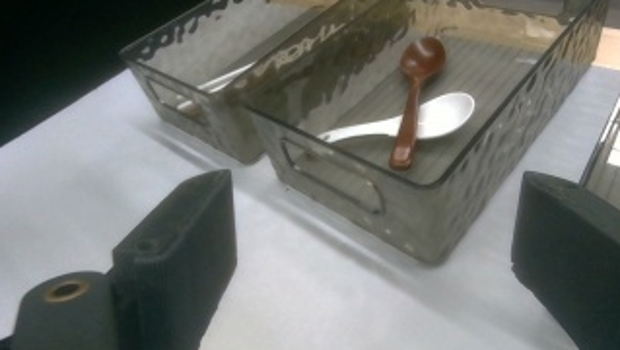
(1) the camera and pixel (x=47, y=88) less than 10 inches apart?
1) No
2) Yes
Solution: 1) No
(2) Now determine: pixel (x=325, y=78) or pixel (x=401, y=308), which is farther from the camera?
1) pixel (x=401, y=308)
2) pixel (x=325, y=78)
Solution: 2) pixel (x=325, y=78)
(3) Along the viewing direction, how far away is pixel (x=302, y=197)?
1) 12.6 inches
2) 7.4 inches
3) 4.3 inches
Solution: 1) 12.6 inches
